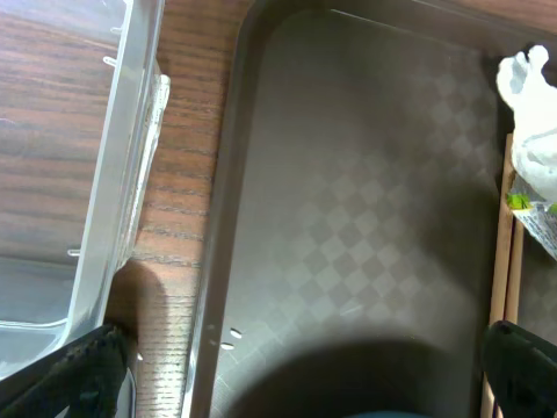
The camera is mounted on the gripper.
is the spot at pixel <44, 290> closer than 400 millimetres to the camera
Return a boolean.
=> True
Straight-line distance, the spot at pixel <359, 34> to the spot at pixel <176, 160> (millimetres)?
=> About 124 millimetres.
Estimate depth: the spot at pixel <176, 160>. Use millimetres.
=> About 202 millimetres.
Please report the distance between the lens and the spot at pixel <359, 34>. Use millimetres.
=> About 211 millimetres.
